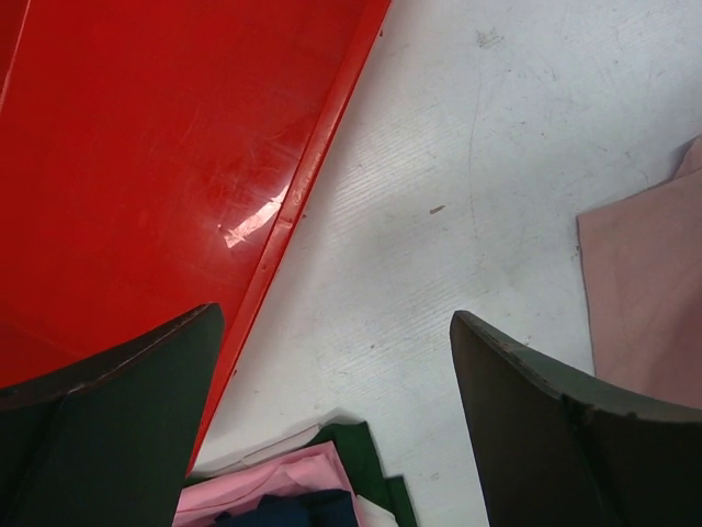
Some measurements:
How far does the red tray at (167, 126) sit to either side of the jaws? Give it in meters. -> 0.143 to the left
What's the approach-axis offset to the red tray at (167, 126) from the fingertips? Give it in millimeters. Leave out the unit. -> 220
